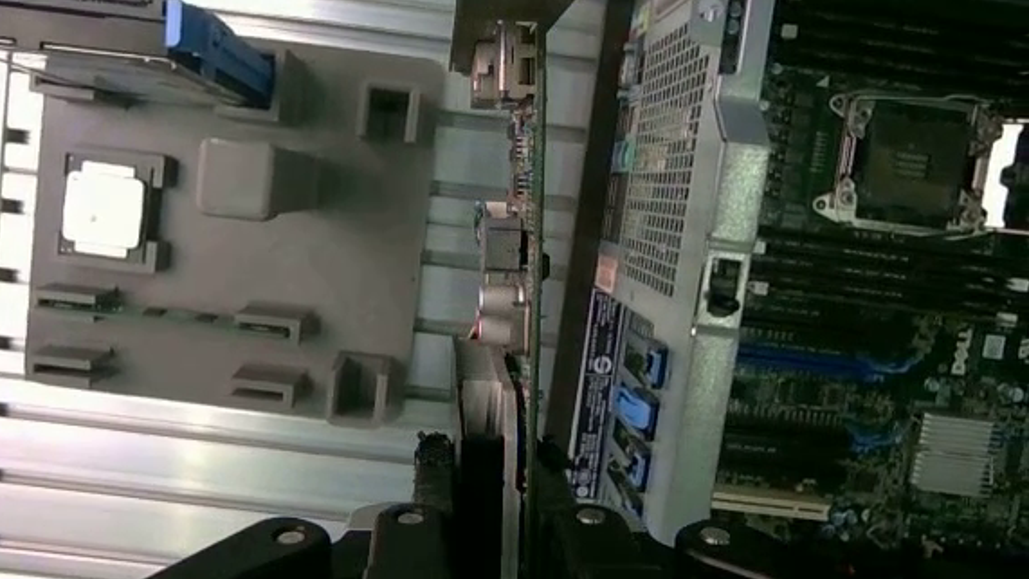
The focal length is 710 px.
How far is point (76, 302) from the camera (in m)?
0.376
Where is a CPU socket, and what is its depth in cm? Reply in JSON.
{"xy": [914, 156], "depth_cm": 38.7}
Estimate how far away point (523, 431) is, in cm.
13.3
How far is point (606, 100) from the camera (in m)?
0.383
